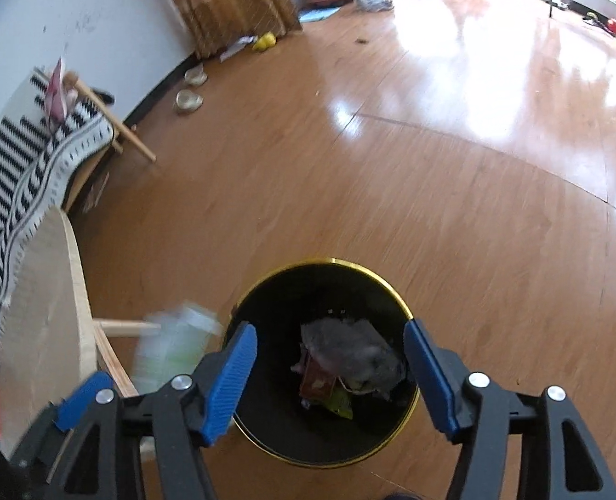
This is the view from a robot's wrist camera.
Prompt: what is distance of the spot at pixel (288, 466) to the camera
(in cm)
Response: 45.0 cm

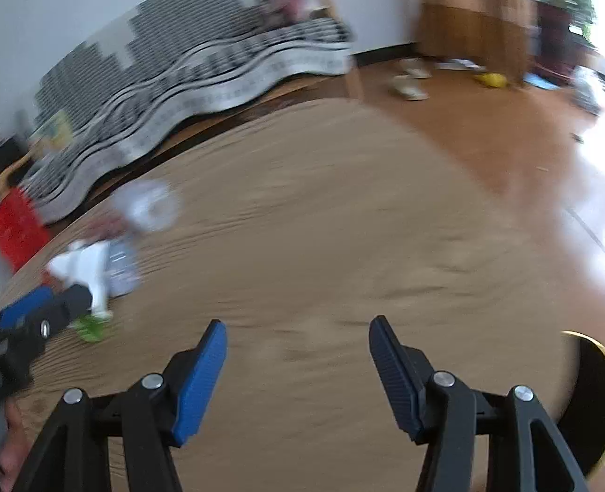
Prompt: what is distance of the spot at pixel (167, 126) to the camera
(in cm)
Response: 86.1 cm

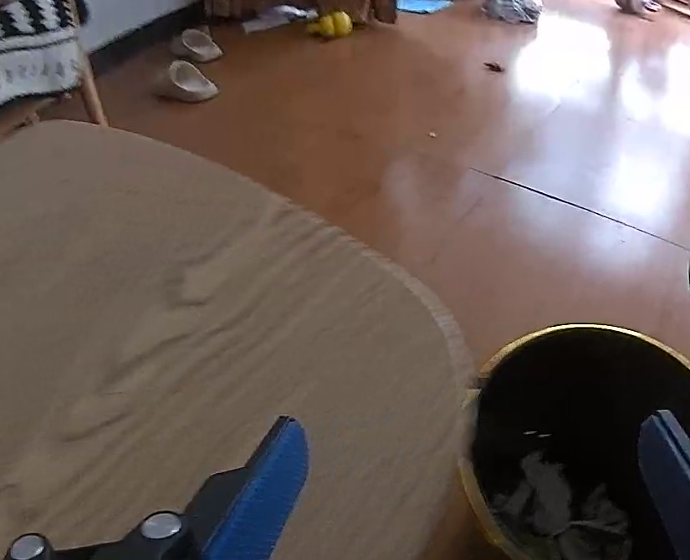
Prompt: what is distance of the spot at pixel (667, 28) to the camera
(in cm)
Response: 176.8 cm

